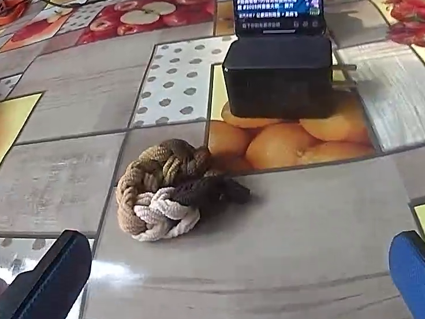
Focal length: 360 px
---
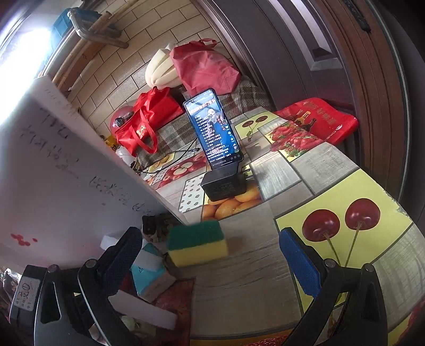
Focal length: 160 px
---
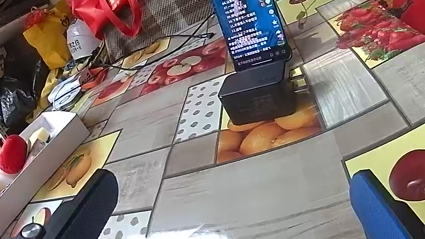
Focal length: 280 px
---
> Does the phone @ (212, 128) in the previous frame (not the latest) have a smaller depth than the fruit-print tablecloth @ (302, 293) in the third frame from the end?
Nope.
